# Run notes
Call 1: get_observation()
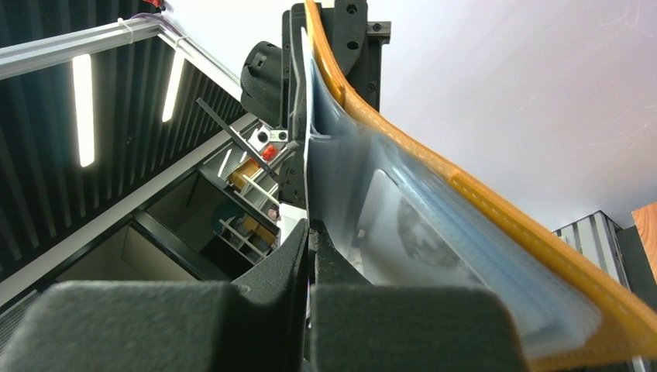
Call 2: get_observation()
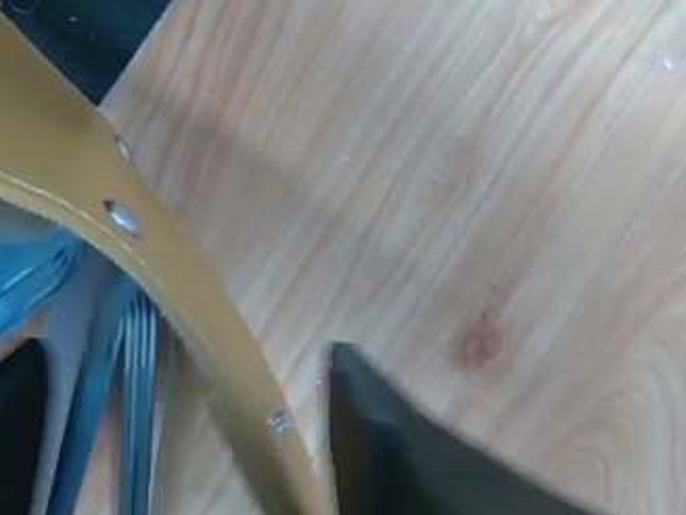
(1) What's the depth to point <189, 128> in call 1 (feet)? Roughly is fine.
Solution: 14
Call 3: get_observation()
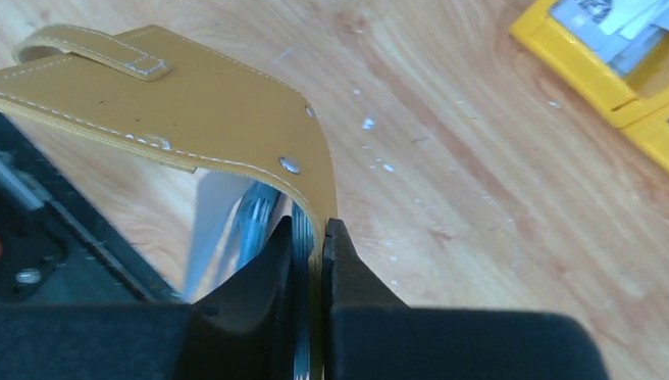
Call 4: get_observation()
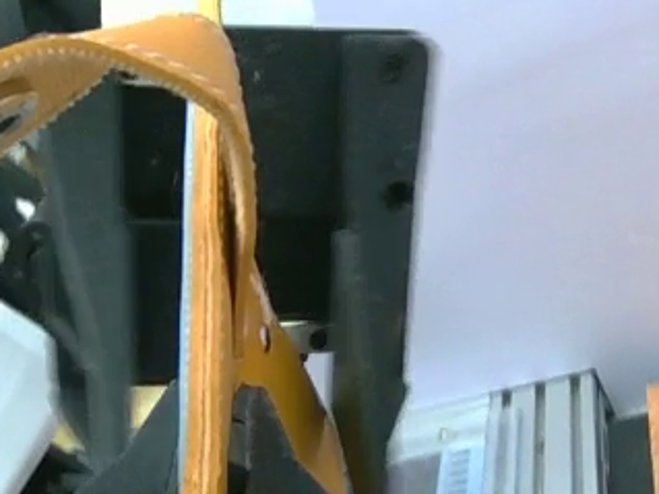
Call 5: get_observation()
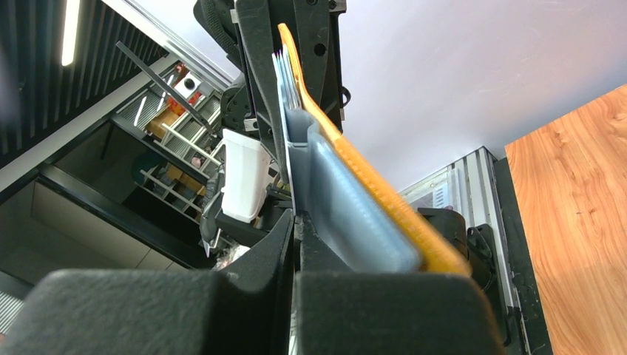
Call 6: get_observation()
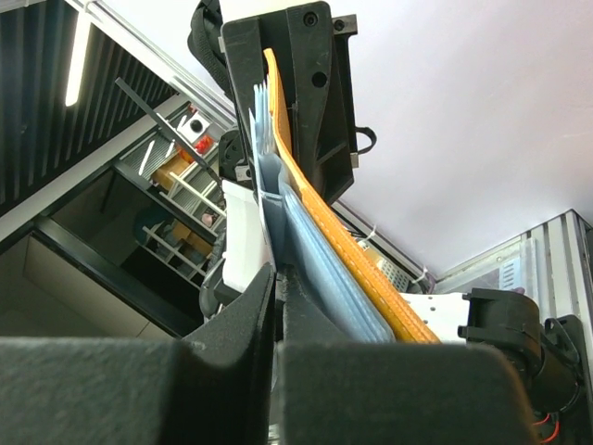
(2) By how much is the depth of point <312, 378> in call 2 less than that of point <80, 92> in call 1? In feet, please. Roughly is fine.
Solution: 7
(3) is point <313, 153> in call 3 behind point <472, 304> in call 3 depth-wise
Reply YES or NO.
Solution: NO
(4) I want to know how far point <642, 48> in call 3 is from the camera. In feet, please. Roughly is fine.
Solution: 1
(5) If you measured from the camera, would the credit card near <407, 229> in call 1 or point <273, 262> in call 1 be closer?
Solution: point <273, 262> in call 1
